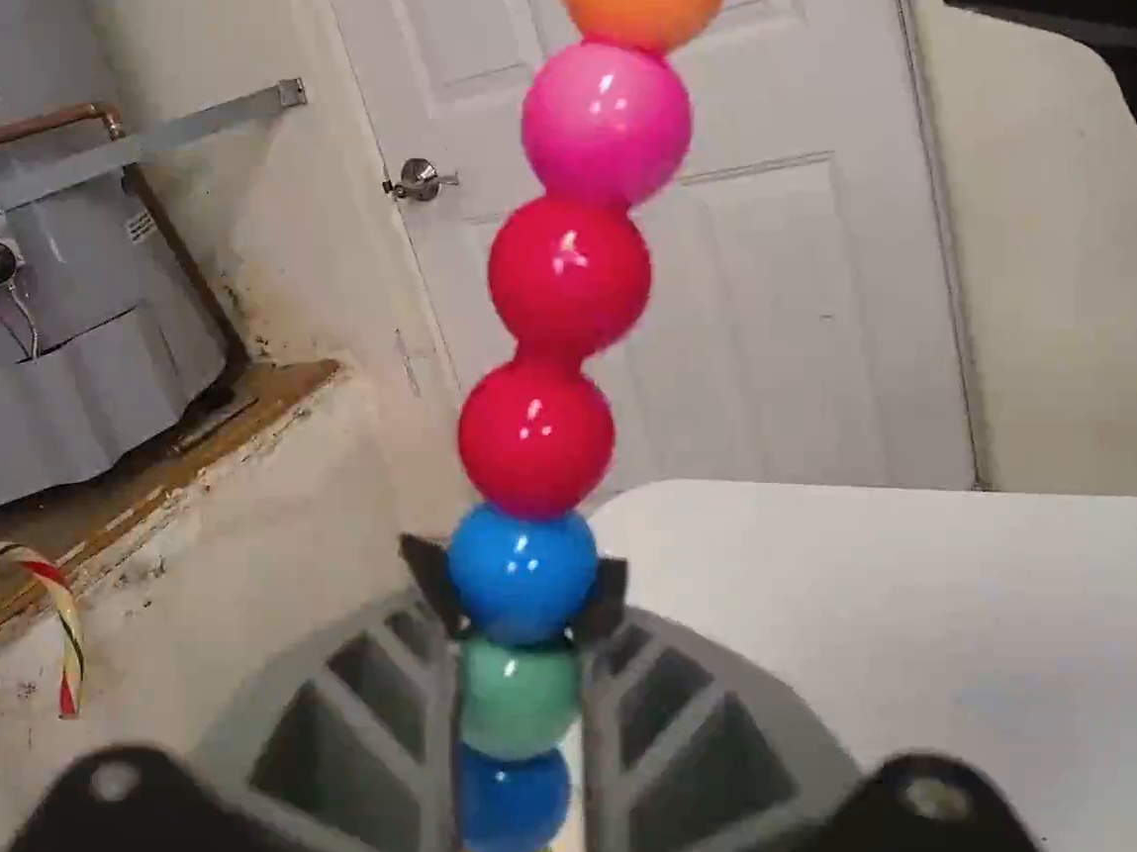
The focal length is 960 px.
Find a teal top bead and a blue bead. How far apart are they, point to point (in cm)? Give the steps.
Teal top bead: at (521, 691), depth ≈ 11.8 cm
Blue bead: at (521, 575), depth ≈ 11.6 cm
Gap across the image ≈ 1.5 cm
Depth gap = 11.8 - 11.6 = 0.2 cm
Distance = √(gap across the image² + depth gap²) = √(1.5² + 0.2²) = 1.5 cm
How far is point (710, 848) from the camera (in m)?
0.075
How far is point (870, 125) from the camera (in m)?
1.175
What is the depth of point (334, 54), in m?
1.468
